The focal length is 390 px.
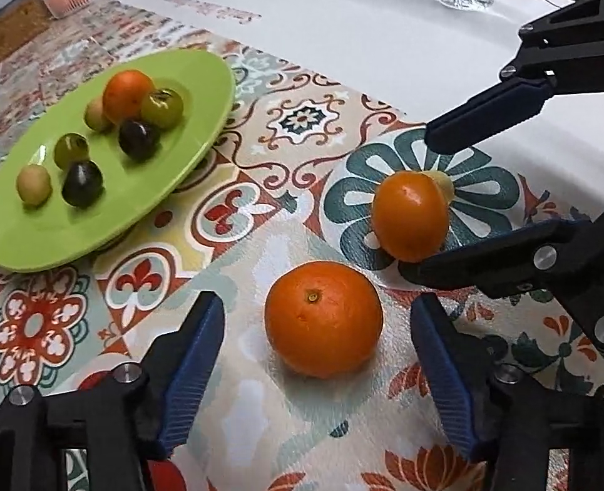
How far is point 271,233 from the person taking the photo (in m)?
0.175

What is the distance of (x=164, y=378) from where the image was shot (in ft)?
0.266

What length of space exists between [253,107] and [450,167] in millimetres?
133

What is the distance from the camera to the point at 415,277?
14.7 centimetres

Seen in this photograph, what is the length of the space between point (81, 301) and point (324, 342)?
134mm

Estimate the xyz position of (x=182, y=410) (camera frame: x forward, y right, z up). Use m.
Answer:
(0.082, -0.028, -0.039)

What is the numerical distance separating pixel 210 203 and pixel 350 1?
0.881 ft

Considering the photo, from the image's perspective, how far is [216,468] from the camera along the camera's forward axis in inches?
4.71

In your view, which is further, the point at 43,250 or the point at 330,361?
the point at 43,250

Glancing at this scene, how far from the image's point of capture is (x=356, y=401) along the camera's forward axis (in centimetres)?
12.5

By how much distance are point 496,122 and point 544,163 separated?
0.053 metres

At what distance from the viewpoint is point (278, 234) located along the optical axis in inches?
6.85

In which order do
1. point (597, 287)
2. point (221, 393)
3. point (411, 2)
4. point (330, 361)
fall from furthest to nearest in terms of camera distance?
point (411, 2)
point (221, 393)
point (330, 361)
point (597, 287)

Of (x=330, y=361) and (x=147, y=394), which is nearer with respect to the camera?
(x=147, y=394)

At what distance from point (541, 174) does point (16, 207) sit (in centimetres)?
32.8

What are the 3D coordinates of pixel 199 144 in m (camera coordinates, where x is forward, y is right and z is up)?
(0.193, -0.055, 0.052)

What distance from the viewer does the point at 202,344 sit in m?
0.102

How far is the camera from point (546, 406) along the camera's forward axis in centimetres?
6.4

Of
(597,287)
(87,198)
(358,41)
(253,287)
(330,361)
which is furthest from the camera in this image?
(358,41)

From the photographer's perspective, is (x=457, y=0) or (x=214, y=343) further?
(x=457, y=0)

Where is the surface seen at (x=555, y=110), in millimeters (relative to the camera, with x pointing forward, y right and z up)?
(184, 153, 77)

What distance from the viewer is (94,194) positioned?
20.1 centimetres
